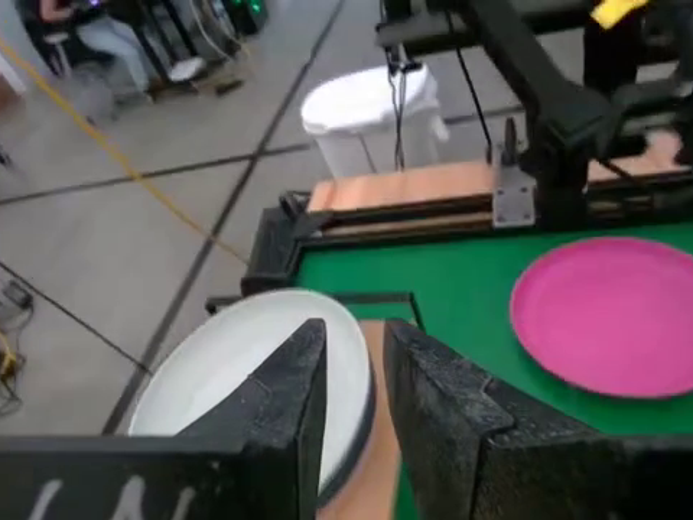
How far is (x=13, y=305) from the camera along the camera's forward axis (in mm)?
2388

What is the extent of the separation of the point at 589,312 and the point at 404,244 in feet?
0.810

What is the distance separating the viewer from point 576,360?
1.522ft

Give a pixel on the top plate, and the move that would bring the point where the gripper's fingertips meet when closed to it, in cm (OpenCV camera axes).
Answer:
(212, 354), offset (-10.9, 5.5, 25.4)

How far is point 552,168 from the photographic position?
55.4 cm

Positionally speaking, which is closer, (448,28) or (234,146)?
(448,28)

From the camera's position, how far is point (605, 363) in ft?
1.486

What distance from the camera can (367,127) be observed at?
137.0 centimetres

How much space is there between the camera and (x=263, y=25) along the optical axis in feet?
13.685

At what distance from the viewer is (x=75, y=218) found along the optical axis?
2.846 metres

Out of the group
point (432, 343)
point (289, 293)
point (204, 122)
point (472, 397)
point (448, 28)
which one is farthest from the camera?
point (204, 122)

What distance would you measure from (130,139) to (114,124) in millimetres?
481

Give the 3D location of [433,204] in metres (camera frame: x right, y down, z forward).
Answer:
(0.122, -0.079, 0.673)

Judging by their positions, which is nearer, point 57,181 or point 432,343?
point 432,343

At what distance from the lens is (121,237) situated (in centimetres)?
251.6

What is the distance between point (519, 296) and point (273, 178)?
2.075 metres

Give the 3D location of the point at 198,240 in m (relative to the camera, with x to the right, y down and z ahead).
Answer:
(-0.732, -0.096, 2.263)

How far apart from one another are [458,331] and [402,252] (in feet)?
0.505
